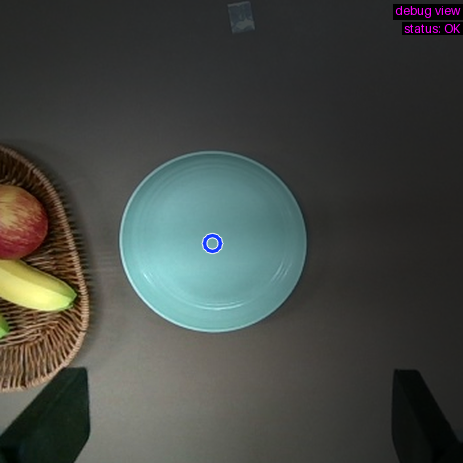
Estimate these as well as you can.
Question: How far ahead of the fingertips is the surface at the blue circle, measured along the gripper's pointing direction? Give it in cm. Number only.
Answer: 40.2

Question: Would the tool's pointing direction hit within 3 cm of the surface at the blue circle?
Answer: no

